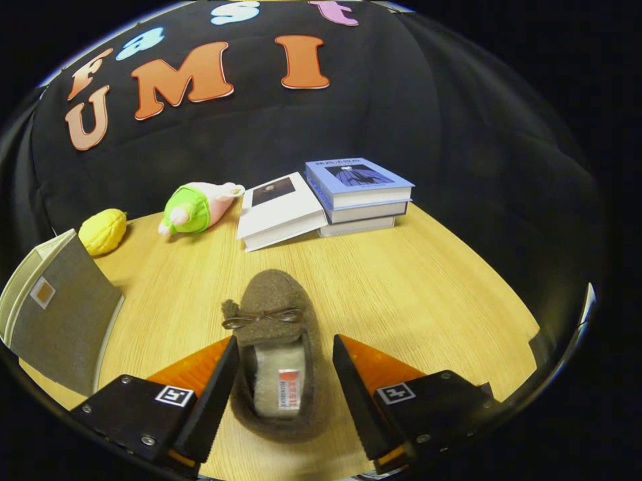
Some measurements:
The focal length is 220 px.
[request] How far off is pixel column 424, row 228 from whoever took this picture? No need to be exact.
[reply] 41 cm, roughly.
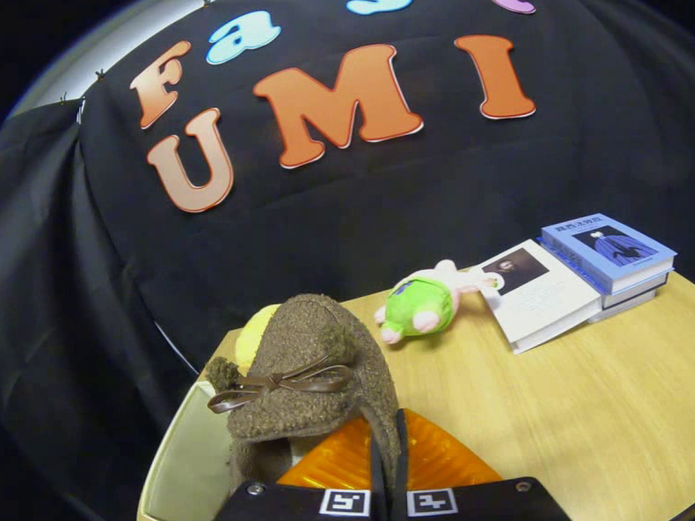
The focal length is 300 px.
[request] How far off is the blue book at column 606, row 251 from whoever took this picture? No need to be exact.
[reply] 35 cm, roughly.
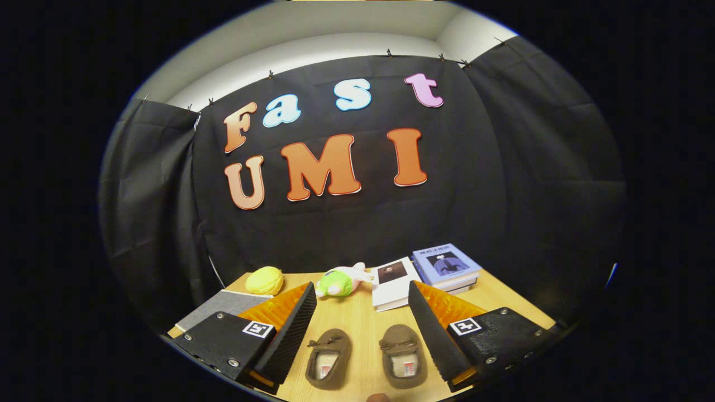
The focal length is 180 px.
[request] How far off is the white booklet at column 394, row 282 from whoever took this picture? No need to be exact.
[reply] 53 cm, roughly.
